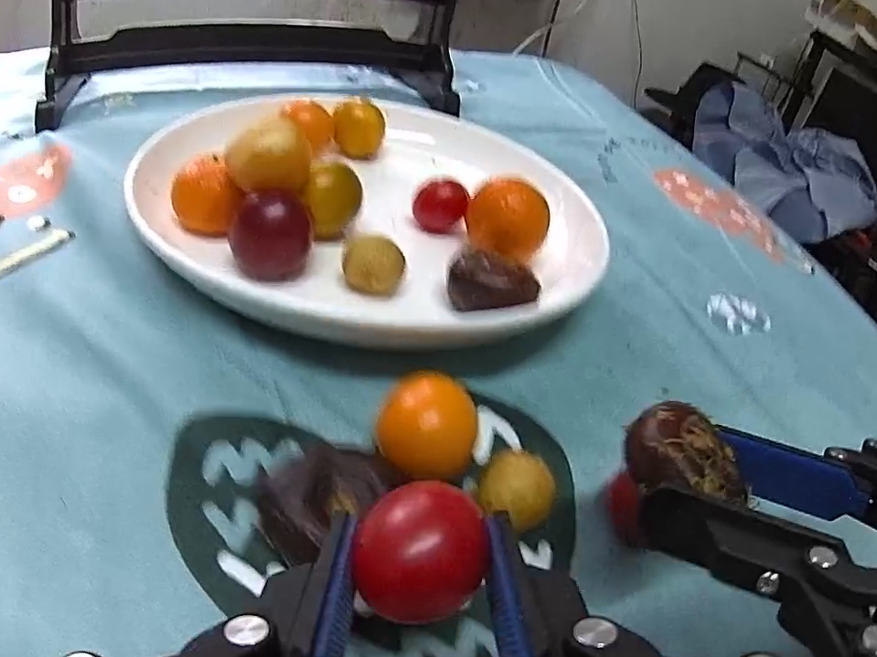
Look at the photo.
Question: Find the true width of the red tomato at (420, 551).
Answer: The red tomato at (420, 551): about 0.027 meters.

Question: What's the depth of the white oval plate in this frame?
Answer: Estimated at 0.367 meters.

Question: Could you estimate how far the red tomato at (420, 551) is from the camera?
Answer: 0.102 meters from the camera.

